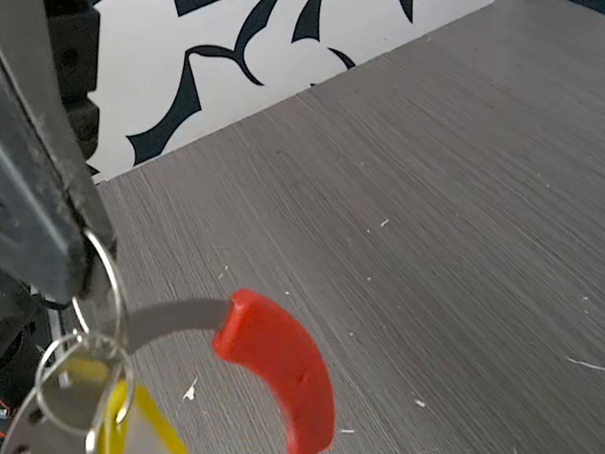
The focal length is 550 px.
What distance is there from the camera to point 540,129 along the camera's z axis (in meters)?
0.653

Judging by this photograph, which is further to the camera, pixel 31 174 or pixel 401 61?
pixel 401 61

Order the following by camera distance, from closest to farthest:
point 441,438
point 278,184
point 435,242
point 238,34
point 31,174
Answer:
point 31,174 < point 441,438 < point 435,242 < point 278,184 < point 238,34

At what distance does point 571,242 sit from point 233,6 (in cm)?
44.5

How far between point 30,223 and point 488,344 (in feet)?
1.453

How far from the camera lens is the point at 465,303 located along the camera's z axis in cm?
51.6

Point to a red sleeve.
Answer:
(279,372)

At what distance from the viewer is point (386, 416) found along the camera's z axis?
45.2cm

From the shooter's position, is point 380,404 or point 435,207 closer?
point 380,404

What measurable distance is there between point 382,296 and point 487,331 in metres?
0.080

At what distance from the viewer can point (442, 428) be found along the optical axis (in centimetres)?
44.6

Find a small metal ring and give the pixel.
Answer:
[103,256]

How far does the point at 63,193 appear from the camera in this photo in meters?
0.095

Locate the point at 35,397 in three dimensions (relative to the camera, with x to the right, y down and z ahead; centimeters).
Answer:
(-5.4, 3.3, 10.3)

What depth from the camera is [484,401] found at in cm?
45.8

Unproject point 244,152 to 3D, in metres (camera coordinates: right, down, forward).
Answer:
(-0.076, -0.086, 0.680)

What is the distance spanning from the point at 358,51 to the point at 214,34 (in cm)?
23.2

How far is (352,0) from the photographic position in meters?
0.794

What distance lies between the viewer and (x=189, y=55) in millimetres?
718
